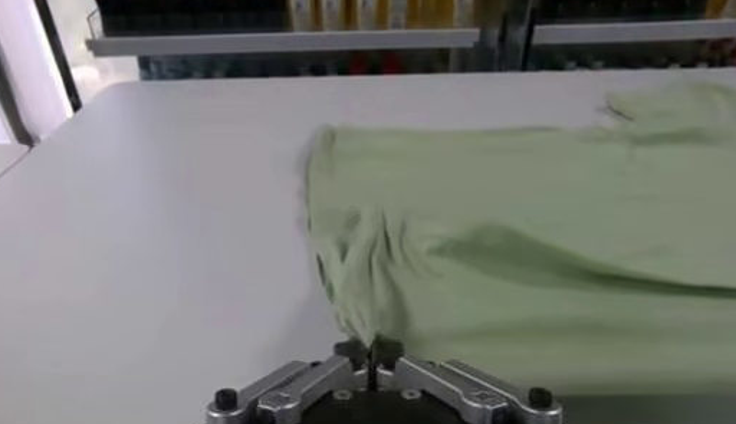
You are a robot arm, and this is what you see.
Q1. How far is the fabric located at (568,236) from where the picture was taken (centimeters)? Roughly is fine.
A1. around 31cm

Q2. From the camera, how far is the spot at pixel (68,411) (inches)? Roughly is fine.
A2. around 8in

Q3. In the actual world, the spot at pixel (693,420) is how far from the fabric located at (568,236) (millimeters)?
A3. around 129mm

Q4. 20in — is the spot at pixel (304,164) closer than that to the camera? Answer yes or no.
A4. yes

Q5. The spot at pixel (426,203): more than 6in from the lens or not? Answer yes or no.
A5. yes

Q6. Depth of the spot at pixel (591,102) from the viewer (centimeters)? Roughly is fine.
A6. around 52cm

